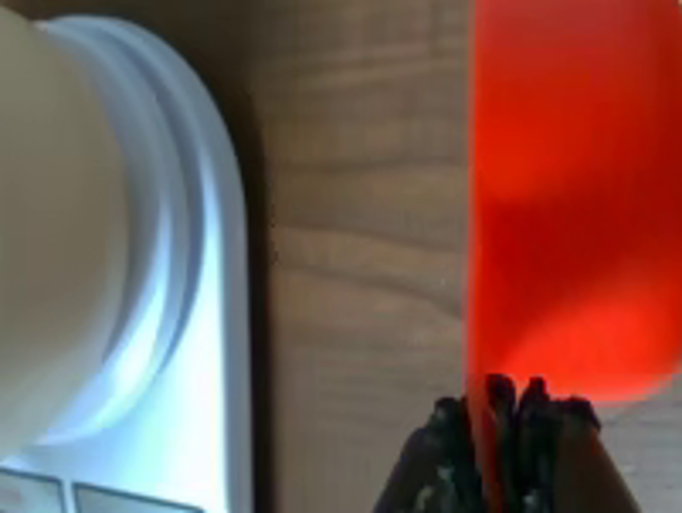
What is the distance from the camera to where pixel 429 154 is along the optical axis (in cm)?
32.8

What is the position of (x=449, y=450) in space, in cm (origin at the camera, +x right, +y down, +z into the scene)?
(0.9, 1.6, 9.4)

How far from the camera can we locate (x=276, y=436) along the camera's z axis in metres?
0.375

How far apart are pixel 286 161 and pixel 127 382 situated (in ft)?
0.283

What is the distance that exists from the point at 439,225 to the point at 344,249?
0.037 m

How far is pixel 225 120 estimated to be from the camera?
381 millimetres

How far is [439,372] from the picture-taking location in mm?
332

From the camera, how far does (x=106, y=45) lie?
0.371 metres

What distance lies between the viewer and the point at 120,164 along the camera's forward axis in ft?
1.124

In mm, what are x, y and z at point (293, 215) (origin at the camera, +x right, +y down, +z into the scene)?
(-15, -14, 365)

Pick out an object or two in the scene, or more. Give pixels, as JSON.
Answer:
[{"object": "red scoop", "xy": [585, 168]}]

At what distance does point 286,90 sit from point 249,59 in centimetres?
2.0

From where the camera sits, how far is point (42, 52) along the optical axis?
0.333m

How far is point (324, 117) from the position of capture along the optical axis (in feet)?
1.161

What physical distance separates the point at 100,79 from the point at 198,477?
0.425ft
